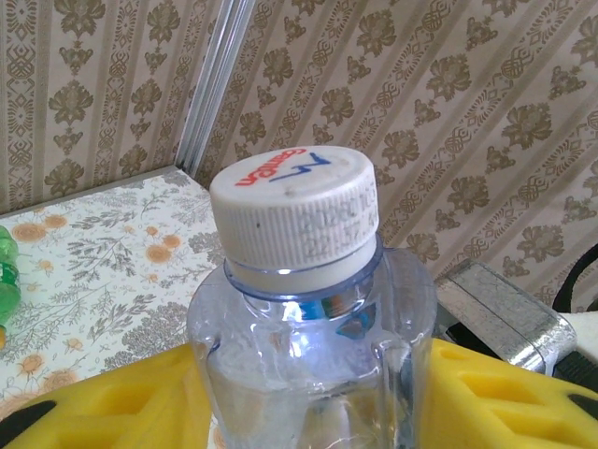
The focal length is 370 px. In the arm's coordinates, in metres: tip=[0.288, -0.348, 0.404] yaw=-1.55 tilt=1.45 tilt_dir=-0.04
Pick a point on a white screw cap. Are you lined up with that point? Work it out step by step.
White screw cap: at (295, 210)
Spot straight below the gripper: (309, 358)
Error right in the picture ≈ -0.022 m
Error up in the picture ≈ -0.002 m
Picture right, in the arm's axes = (cos(yaw), sin(yaw)) = (cos(-1.55), sin(-1.55)) = (0.021, -1.000)
Picture up, in the arm's axes = (-sin(yaw), cos(yaw)) = (1.000, 0.021)
Move = error right · picture right + error up · picture up = -0.022 · (0.021, -1.000) + (-0.002) · (1.000, 0.021) = (-0.002, 0.022) m
Goal = tip + move = (0.288, -0.348) + (-0.002, 0.022) = (0.286, -0.326) m
Distance to move = √((-0.002)² + 0.022²) = 0.022 m
Lined up (within 0.02 m)? 0.022 ≥ 0.02, so no
